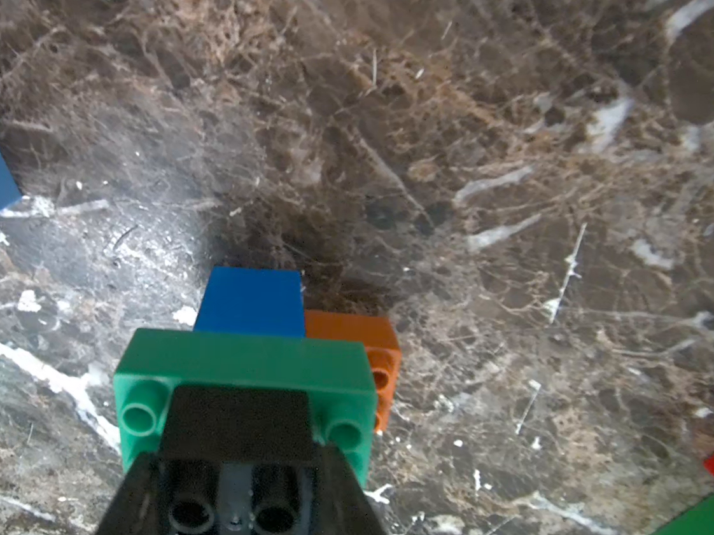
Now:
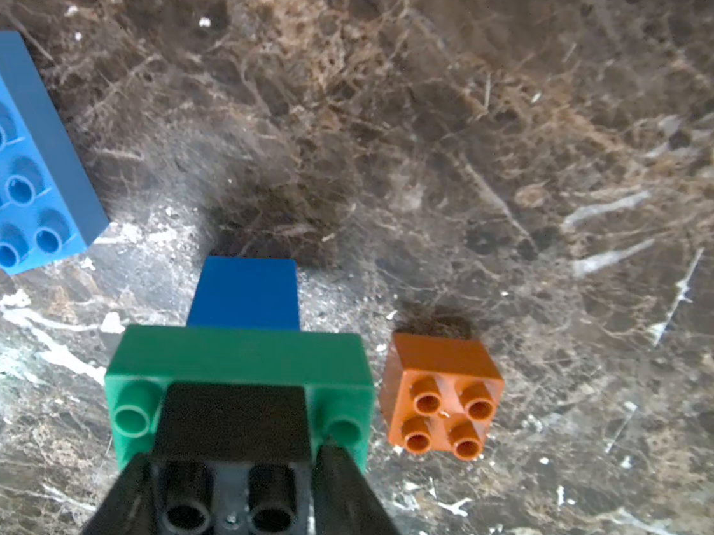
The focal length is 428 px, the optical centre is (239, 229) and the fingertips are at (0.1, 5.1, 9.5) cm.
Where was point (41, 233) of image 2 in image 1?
out of view
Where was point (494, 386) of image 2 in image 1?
[403, 365]
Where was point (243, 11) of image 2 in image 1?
out of view
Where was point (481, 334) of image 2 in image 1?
[387, 311]
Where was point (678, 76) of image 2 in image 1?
[546, 54]
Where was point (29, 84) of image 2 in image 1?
out of view
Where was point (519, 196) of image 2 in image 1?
[412, 171]
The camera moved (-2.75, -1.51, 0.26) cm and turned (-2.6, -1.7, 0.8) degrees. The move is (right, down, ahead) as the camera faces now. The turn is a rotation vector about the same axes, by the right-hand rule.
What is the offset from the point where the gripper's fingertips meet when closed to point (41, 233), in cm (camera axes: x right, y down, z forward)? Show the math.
Match in image 1: out of view, so can't triangulate
Estimated depth ~ 13.3 cm
Right of the camera = (x - centre x) * depth / focal length = (41 - 239) * 13.3 / 428 = -6.2 cm
Down from the camera = (y - centre y) * depth / focal length = (233 - 229) * 13.3 / 428 = 0.1 cm
From the fingertips = (right, down, depth) - fingertips = (-6.2, 0.1, 13.3) - (0.1, 5.1, 9.5) = (-6.3, -5.0, 3.8) cm
Between the fingers? no
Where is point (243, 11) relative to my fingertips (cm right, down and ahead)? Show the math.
Match in image 1: out of view, so can't triangulate
Estimated depth ~ 12.2 cm
Right of the camera ~ 0.1 cm
Down from the camera ~ -5.8 cm
From the fingertips = (right, down, depth) - fingertips = (0.1, -5.8, 12.2) - (0.1, 5.1, 9.5) = (0.0, -10.9, 2.7) cm
Between the fingers? no
